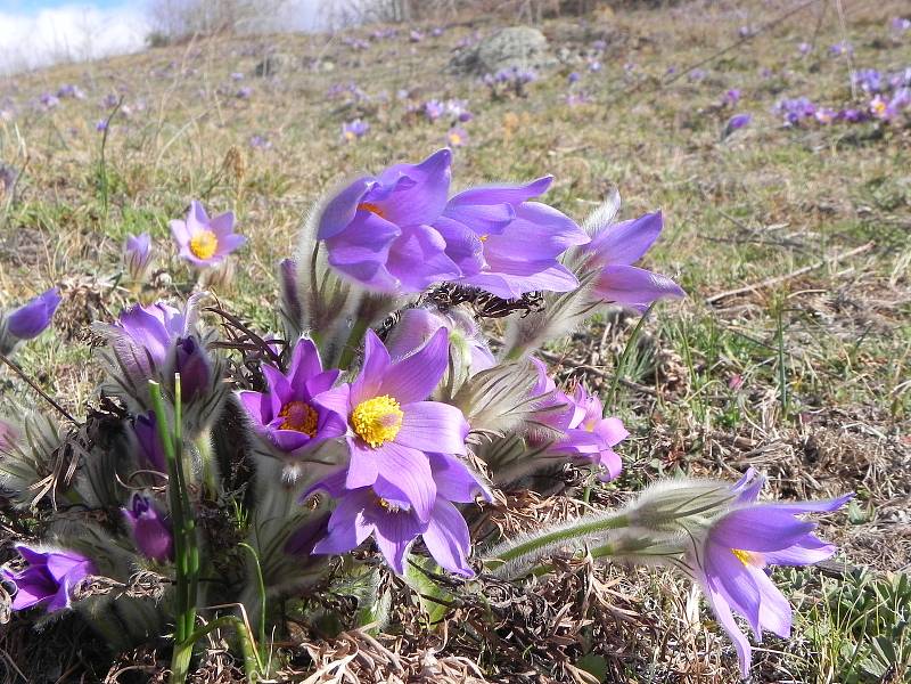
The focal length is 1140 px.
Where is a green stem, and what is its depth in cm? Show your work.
Pixel: (556, 538)
Opposite edges: (486, 561), (626, 516)
Size in the image = √((626 - 486)² + (561 - 516)²) = 147 px
Real size ≈ 5.6 cm
Depth = focal length × real size / size in the image = 1140 × 5.6 / 147 = 43.4 cm
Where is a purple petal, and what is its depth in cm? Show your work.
Pixel: (634, 286)
Opposite edges: (596, 283), (686, 294)
Size in the image = √((686 - 596)² + (294 - 283)²) = 91 px
Real size ≈ 3.5 cm
Depth = focal length × real size / size in the image = 1140 × 3.5 / 91 = 43.8 cm
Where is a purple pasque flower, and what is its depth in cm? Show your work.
Pixel: (397, 422)
Opposite edges: (370, 331), (400, 502)
Size in the image = √((400 - 370)² + (502 - 331)²) = 174 px
Real size ≈ 5.7 cm
Depth = focal length × real size / size in the image = 1140 × 5.7 / 174 = 37.3 cm
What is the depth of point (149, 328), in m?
0.414
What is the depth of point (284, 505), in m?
0.400
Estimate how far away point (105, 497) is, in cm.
43.2
